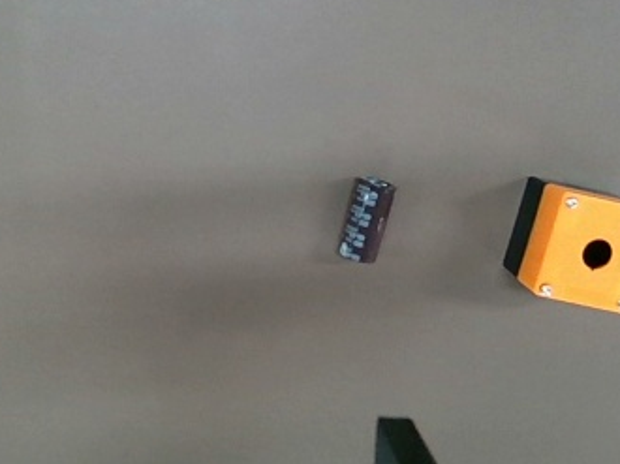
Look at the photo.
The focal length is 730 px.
The orange box at (585,247) is on the left or the right of the end effector? right
Give the depth of the orange box at (585,247) relative to the camera. 0.511 m
